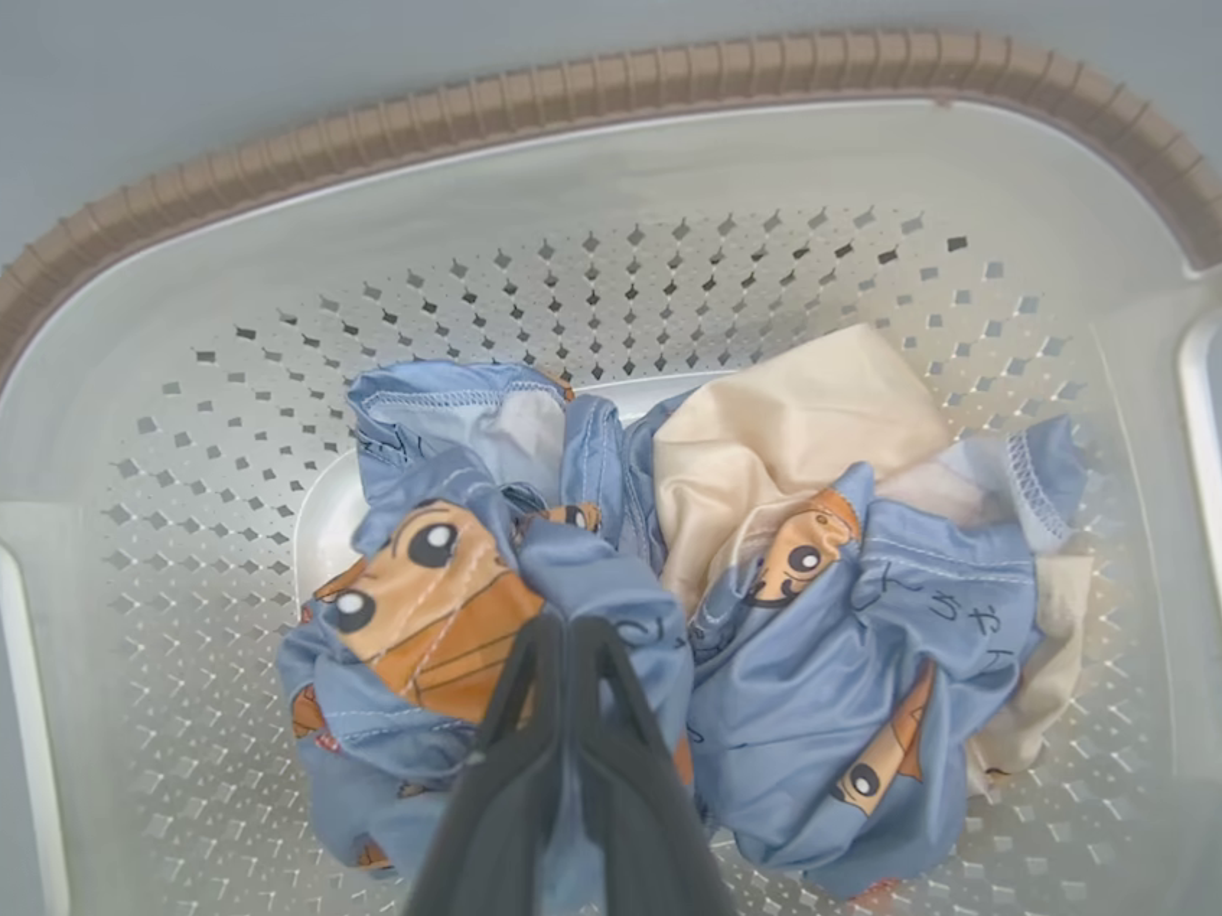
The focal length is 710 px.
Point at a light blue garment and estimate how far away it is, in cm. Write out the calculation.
Position in the image: (918, 603)
Endpoints: (769, 865), (912, 509)
Apparent size = sqrt((912 - 769)**2 + (865 - 509)**2) = 384 px
True size ~ 10.0 cm
Depth = focal length * true size / apparent size = 710 * 10.0 / 384 = 18.5 cm
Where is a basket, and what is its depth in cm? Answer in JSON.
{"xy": [616, 218], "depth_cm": 17.5}
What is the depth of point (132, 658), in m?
0.175
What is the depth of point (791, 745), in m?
0.184
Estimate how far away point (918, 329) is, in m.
0.197
